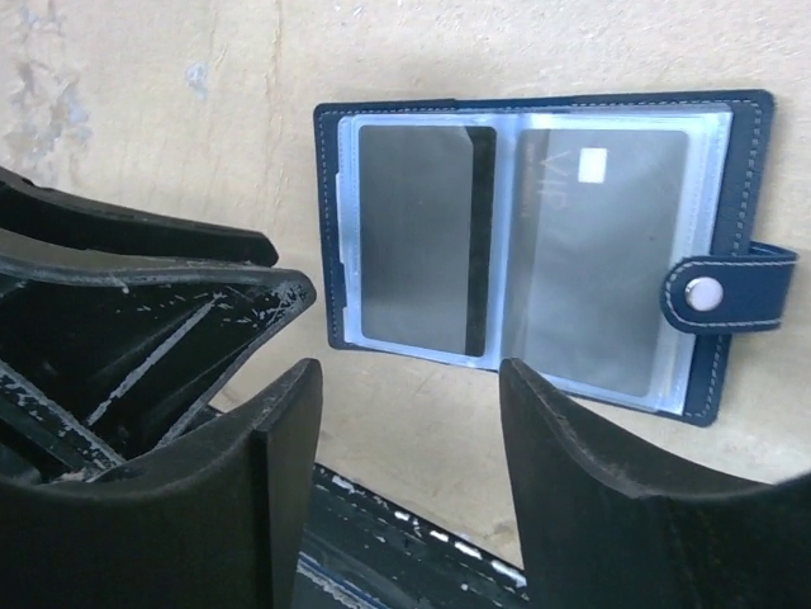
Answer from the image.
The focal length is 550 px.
Question: Find: distance between gripper tips and the card holder seen at (x=537, y=221). In mm, please.
Answer: Approximately 77 mm.

Question: In this picture, how far from the camera is the thin credit card seen at (x=597, y=193) in mm?
Answer: It's roughly 180 mm from the lens.

Question: Does the thin credit card seen at (x=597, y=193) appear on the left or right relative to the tool tip?
Answer: Easy: right.

